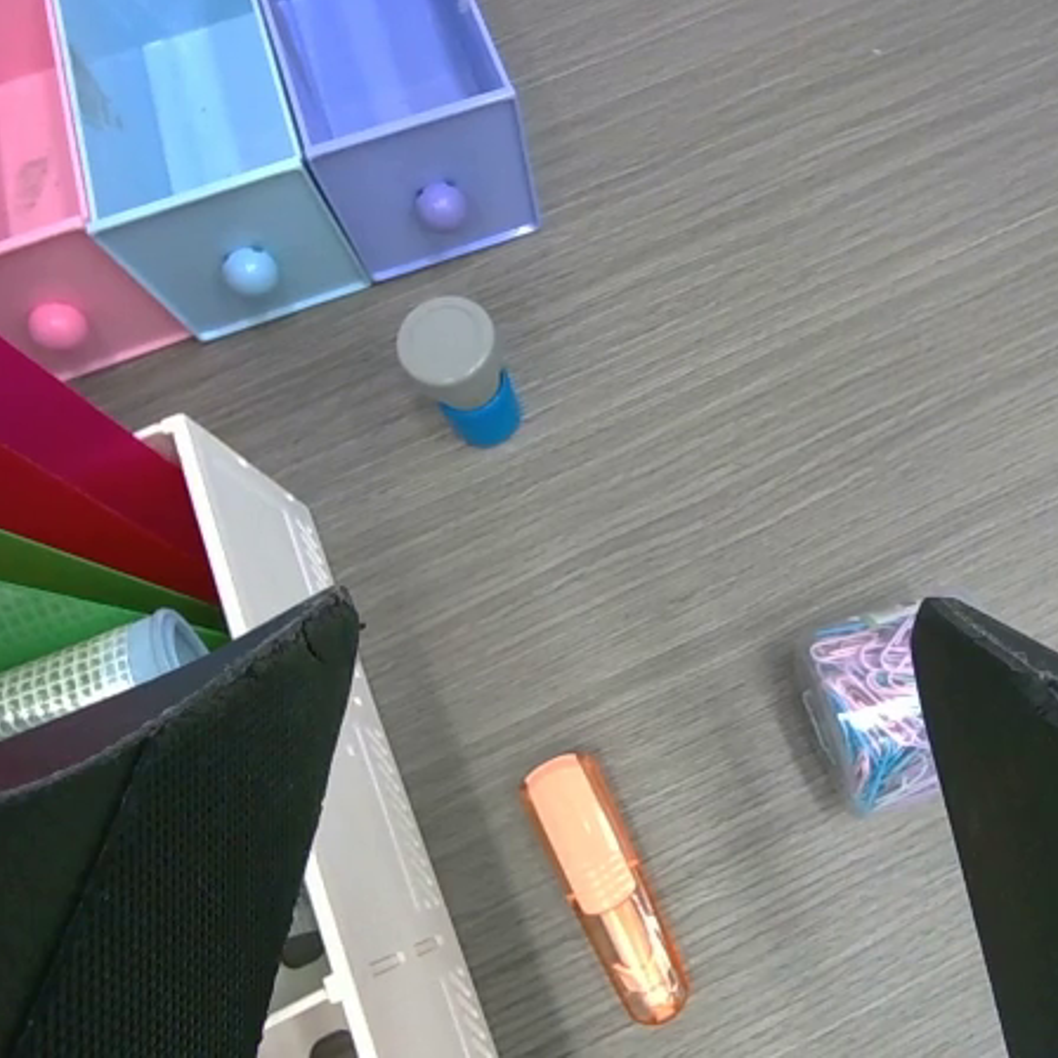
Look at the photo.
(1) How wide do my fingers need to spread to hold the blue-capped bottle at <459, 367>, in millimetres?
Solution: The blue-capped bottle at <459, 367>: about 28 millimeters.
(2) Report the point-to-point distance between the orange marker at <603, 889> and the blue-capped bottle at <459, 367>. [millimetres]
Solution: Roughly 169 millimeters.
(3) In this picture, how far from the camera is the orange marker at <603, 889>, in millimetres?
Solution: Looks like 286 millimeters.
